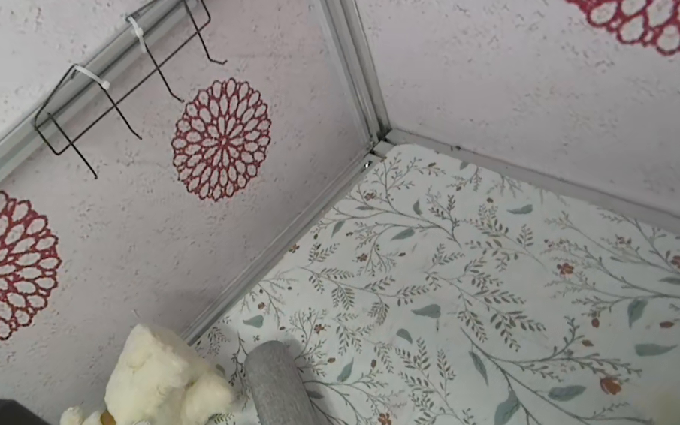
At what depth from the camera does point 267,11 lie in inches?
28.03

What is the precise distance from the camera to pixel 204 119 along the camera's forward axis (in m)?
0.697

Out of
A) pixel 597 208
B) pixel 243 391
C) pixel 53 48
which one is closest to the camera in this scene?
pixel 53 48

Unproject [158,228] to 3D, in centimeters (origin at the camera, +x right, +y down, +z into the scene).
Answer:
(-26.5, 2.1, 70.3)

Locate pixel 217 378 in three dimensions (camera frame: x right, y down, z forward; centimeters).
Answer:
(-15.4, 19.6, 61.8)

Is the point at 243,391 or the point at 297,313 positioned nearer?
the point at 243,391

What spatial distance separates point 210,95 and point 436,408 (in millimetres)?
455

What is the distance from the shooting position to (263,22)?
0.712 meters

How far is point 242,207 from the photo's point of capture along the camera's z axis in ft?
2.641

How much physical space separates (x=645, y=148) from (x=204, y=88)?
1.641 feet

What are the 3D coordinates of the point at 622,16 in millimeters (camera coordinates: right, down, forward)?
(244, -167, 576)

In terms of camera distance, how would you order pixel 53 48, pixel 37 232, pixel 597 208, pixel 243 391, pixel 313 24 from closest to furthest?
pixel 53 48 → pixel 37 232 → pixel 243 391 → pixel 597 208 → pixel 313 24

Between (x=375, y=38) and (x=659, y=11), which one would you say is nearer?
(x=659, y=11)

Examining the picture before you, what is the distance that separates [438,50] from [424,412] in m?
0.430

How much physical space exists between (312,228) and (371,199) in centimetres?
9.6

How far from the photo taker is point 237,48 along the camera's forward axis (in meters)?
0.696

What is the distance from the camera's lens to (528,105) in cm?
71.6

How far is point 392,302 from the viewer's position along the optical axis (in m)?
0.682

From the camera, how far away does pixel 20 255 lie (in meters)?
0.562

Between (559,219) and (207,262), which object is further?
(207,262)

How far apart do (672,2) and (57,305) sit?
71.7cm

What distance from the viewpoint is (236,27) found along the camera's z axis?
0.684 metres

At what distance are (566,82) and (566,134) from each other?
0.071 m
